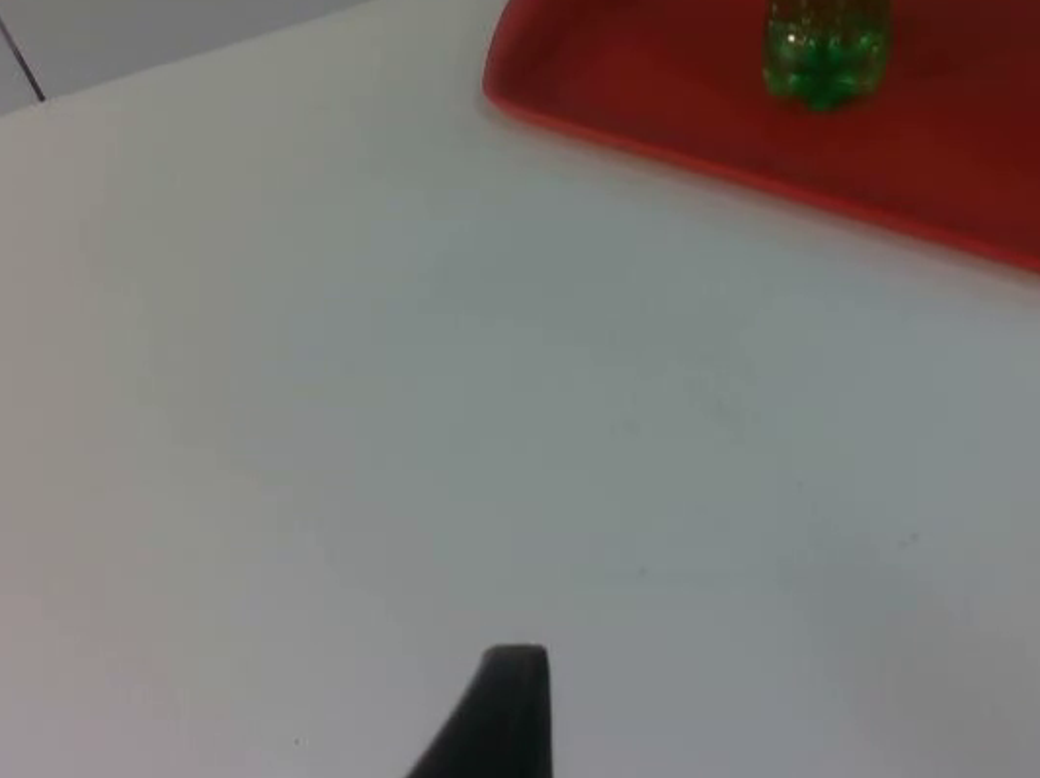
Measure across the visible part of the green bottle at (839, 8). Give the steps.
True size ≈ 5.9 cm
Endpoints: (770, 7), (891, 9)
Size in the image = √((891 − 770)² + (9 − 7)²) = 121 px
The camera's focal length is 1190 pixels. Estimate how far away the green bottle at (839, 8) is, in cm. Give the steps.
Distance = focal length × true size ÷ size in the image = 1190 × 5.9 ÷ 121 = 58.0 cm
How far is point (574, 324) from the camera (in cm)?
54.4
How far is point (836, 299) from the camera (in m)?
0.54
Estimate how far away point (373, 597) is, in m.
0.46
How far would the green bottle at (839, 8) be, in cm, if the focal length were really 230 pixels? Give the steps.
Distance = focal length × true size ÷ size in the image = 230 × 5.9 ÷ 121 = 11.2 cm
